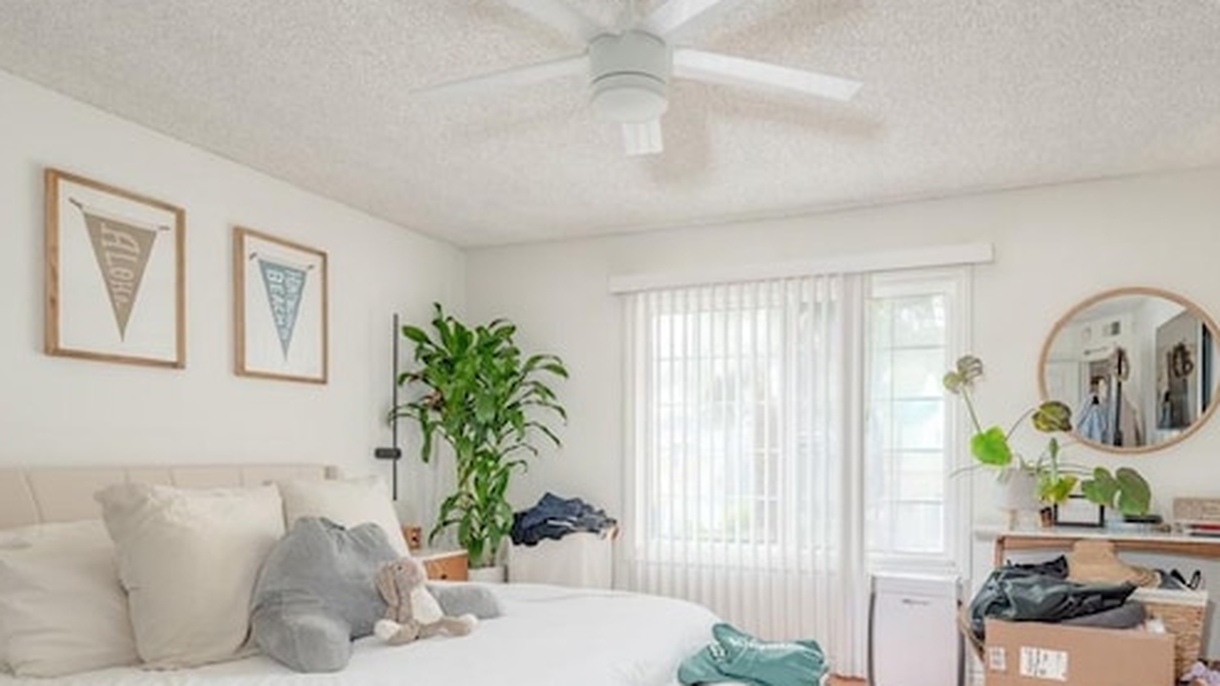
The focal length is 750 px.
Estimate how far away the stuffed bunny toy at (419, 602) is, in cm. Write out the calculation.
Opposite edges: (375, 625), (477, 625)
Physical span ~ 30.6 cm
Span in the image = 477 - 375 = 102 px
Distance = focal length * physical span / span in the image = 750 * 30.6 / 102 = 225.0 cm
